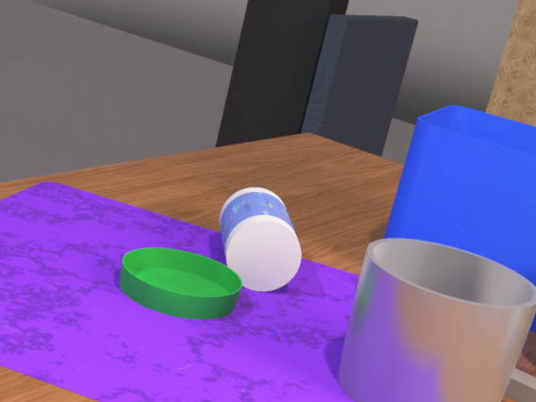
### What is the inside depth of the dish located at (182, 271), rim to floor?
0.016 metres.

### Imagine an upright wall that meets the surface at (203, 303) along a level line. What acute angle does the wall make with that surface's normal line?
86°.

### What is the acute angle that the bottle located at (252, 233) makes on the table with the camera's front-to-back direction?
10°.

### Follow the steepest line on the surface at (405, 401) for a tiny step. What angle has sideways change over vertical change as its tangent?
4°.

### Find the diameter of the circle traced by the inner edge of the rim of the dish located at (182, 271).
0.090 metres.

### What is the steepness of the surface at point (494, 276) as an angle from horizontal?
89°.

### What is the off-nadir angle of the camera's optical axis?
74°.

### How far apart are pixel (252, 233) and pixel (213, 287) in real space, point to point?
0.053 metres.

